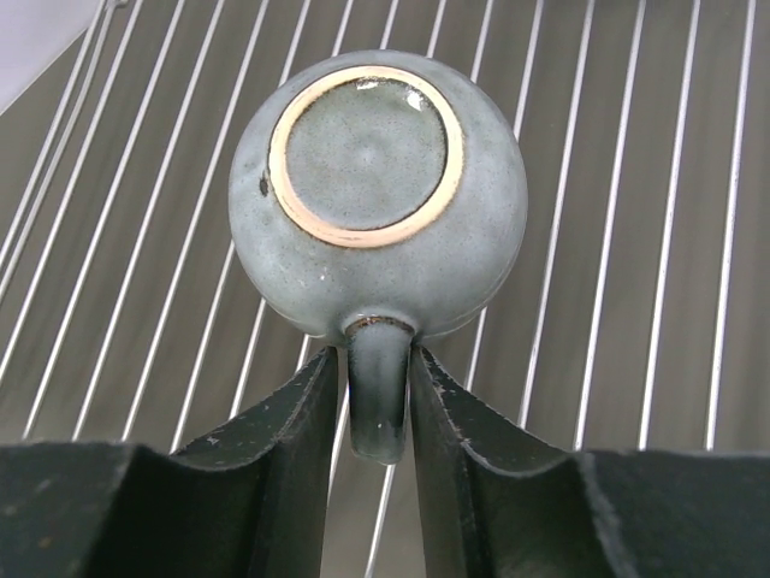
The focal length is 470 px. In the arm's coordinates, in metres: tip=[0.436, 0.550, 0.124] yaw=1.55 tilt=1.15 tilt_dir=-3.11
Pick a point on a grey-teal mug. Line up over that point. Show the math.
Grey-teal mug: pixel (378, 183)
Where the gripper would land: (373, 357)
Gap right in the picture ≈ 0.005 m
Gap up in the picture ≈ 0.041 m
Picture right, in the arm's axes = (cos(yaw), sin(yaw)) = (cos(1.55), sin(1.55)) = (0.021, 1.000)
Picture up, in the arm's axes = (-sin(yaw), cos(yaw)) = (-1.000, 0.021)
Move = gap right × picture right + gap up × picture up = 0.005 × (0.021, 1.000) + 0.041 × (-1.000, 0.021) = (-0.041, 0.006) m
Goal = tip + move = (0.436, 0.550) + (-0.041, 0.006) = (0.395, 0.556) m
Length of the move = √((-0.041)² + 0.006²) = 0.041 m
Lined up already (within 0.02 m)? 0.041 ≥ 0.02, so no
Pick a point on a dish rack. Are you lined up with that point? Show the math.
Dish rack: pixel (621, 337)
Where the gripper would land: (373, 357)
Gap right in the picture ≈ 0.111 m
Gap up in the picture ≈ 0.020 m
Picture right, in the arm's axes = (cos(yaw), sin(yaw)) = (cos(1.55), sin(1.55)) = (0.021, 1.000)
Picture up, in the arm's axes = (-sin(yaw), cos(yaw)) = (-1.000, 0.021)
Move = gap right × picture right + gap up × picture up = 0.111 × (0.021, 1.000) + 0.020 × (-1.000, 0.021) = (-0.018, 0.111) m
Goal = tip + move = (0.436, 0.550) + (-0.018, 0.111) = (0.418, 0.661) m
Length of the move = √((-0.018)² + 0.111²) = 0.112 m
Lined up (within 0.02 m)? 0.112 ≥ 0.02, so no
